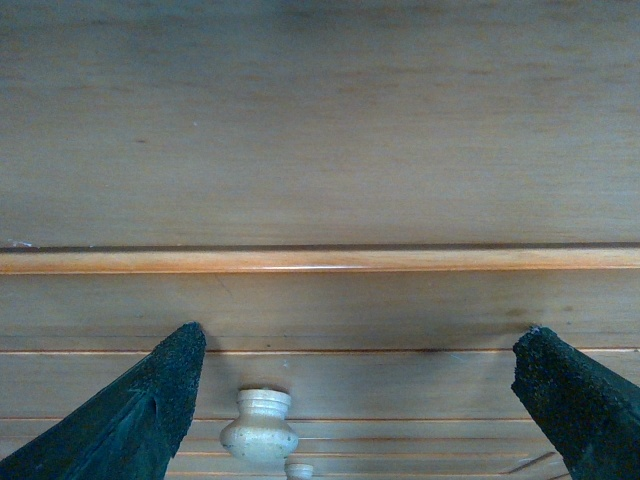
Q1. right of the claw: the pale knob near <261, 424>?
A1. No

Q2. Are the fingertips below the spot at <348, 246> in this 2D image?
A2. Yes

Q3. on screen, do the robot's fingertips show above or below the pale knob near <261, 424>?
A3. Above

